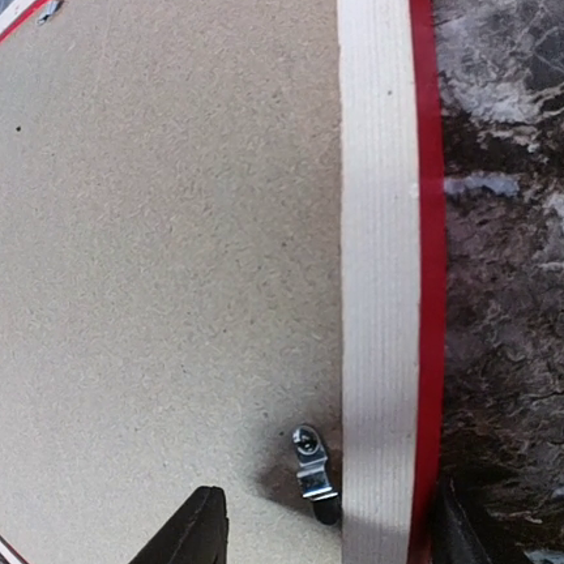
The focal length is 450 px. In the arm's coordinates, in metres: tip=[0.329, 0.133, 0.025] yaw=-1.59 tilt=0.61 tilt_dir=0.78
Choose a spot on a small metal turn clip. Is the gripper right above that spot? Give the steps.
Small metal turn clip: at (315, 479)
Going straight down, the gripper lands at: (339, 497)
Error right in the image ≈ -0.009 m
Error up in the image ≈ 0.000 m
Image right, in the arm's axes = (cos(yaw), sin(yaw)) = (cos(-1.59), sin(-1.59)) = (-0.019, -1.000)
Image up, in the arm's axes = (-sin(yaw), cos(yaw)) = (1.000, -0.019)
Move = error right × image right + error up × image up = -0.009 × (-0.019, -1.000) + 0.000 × (1.000, -0.019) = (0.000, 0.009) m
Goal = tip + move = (0.329, 0.133) + (0.000, 0.009) = (0.329, 0.142) m
Distance to move = √(0.000² + 0.009²) = 0.009 m
Lined up (within 0.02 m)? 0.009 < 0.02, so yes
